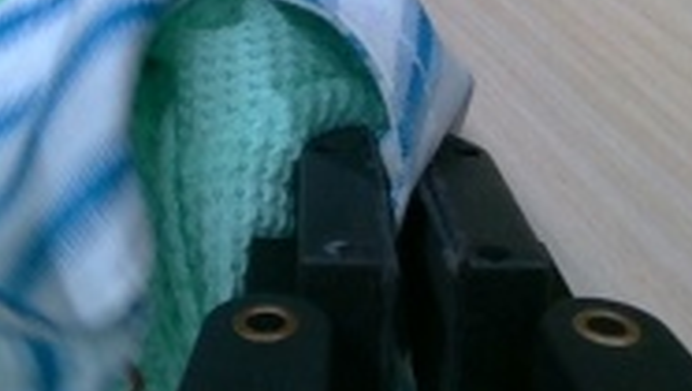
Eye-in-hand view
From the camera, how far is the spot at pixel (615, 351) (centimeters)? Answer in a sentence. The z-distance from the camera to the spot at pixel (615, 351) is 6.9 centimeters.
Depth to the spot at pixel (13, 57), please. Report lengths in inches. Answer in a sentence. Seen from the camera, the spot at pixel (13, 57) lies at a depth of 3.4 inches.
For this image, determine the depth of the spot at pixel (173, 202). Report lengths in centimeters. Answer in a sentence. The spot at pixel (173, 202) lies at roughly 9.6 centimeters from the camera.
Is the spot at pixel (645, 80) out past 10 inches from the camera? No.
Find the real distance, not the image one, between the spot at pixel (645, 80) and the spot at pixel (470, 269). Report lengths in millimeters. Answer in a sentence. From the spot at pixel (645, 80) to the spot at pixel (470, 269) it is 95 millimeters.
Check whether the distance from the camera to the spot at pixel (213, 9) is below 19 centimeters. Yes.
